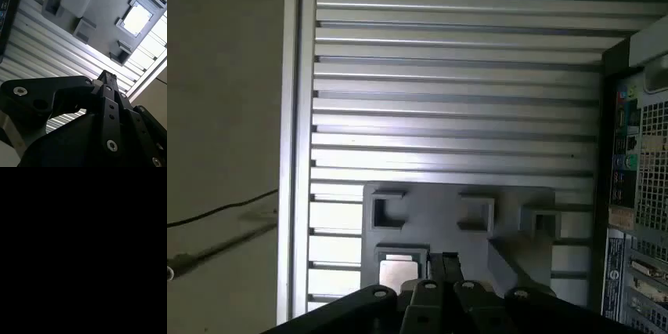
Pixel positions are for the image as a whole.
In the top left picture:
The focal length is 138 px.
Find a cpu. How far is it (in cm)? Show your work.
Location: (137, 19)
Opposite edges: (128, 13), (144, 25)
Apparent size = √((144 - 128)² + (25 - 13)²) = 20 px
Physical size ≈ 4.3 cm
Distance from the camera = focal length · physical size / apparent size = 138 · 4.3 / 20 = 29.7 cm
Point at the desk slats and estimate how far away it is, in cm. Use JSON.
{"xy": [44, 52], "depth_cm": 33.6}
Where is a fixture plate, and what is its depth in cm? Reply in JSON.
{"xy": [106, 14], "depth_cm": 28.9}
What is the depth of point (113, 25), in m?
0.301
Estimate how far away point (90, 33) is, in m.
0.309
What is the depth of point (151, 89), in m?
1.394
